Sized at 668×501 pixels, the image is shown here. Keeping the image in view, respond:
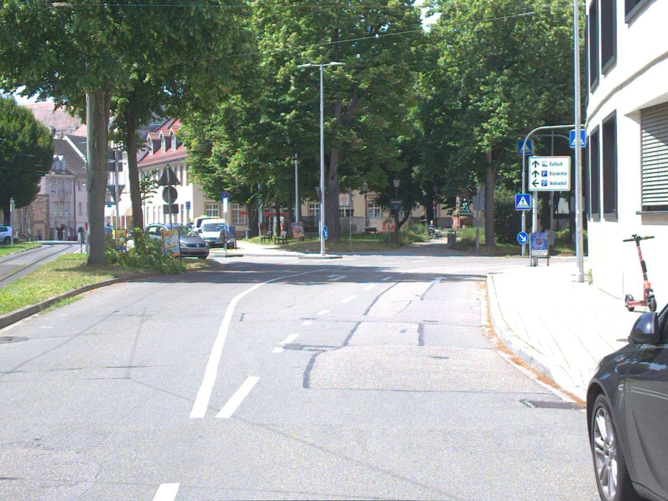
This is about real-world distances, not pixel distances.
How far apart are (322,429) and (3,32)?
30.0m

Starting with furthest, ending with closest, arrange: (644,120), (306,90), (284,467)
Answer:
1. (306,90)
2. (644,120)
3. (284,467)

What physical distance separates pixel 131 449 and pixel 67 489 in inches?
58.8

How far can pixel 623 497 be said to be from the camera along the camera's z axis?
24.7 ft

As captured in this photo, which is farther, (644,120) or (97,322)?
(644,120)

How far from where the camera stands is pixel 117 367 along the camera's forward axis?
52.1 ft

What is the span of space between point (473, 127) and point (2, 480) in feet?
219

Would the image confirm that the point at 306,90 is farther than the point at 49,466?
Yes

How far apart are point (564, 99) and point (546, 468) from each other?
6727 cm

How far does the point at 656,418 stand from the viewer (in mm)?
6668

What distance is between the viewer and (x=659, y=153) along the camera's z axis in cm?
2483

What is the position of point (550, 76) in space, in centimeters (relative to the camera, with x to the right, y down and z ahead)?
(1145, -913, 7566)

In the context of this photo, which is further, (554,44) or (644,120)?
(554,44)

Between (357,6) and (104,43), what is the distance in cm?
3408

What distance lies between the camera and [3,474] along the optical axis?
354 inches

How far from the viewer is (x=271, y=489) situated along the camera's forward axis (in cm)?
835

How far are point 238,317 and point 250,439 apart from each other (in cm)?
1434

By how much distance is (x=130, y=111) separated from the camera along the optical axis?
4872cm

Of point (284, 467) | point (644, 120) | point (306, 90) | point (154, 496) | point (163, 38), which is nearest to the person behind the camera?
point (154, 496)

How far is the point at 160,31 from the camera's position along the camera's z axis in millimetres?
40584

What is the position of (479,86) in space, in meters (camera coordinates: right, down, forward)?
(7.64, -8.59, 75.36)

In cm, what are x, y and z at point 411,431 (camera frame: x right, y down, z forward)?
(59, 137, 1091)

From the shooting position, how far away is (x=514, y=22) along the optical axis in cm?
7534
